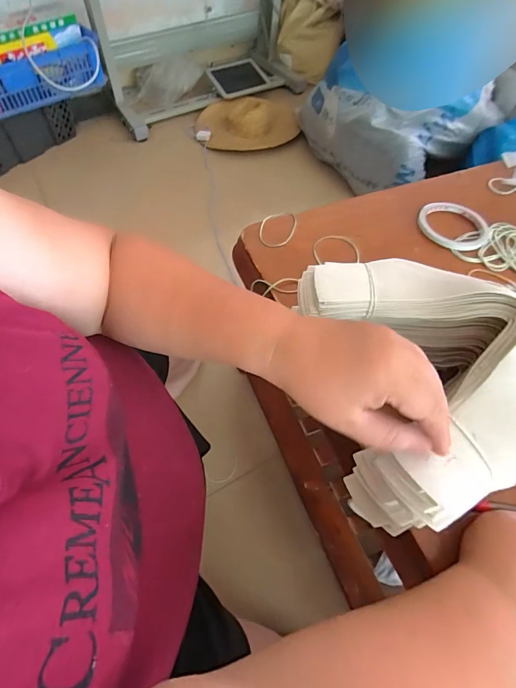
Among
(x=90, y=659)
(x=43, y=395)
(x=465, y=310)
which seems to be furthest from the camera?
(x=465, y=310)

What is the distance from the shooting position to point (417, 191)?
0.57 m

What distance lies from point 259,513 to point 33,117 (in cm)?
134.8

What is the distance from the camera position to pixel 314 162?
4.058 ft

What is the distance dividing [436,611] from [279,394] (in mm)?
506

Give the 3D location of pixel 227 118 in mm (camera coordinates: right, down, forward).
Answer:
(-127, -902, 1307)

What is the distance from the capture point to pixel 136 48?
1273mm

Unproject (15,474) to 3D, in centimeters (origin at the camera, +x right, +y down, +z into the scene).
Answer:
(-12.7, 6.5, 18.6)

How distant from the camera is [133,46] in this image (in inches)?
49.37

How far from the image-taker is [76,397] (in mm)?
226

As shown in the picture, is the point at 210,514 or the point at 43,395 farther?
the point at 210,514

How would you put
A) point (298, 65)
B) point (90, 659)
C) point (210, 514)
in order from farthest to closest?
point (298, 65), point (210, 514), point (90, 659)

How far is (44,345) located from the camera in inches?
8.34

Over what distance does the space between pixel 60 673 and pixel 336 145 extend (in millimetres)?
1283

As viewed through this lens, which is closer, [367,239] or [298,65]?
[367,239]

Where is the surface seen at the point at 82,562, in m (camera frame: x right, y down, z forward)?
(-0.090, 0.106, 0.191)

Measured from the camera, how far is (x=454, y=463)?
0.29m

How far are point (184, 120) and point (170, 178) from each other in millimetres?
252

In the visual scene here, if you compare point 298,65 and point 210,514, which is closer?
point 210,514

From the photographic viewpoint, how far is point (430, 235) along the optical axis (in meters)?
0.53

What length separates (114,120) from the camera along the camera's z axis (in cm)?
129.4

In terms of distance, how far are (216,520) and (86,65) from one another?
138.9 cm

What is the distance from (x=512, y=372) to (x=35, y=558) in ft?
1.11
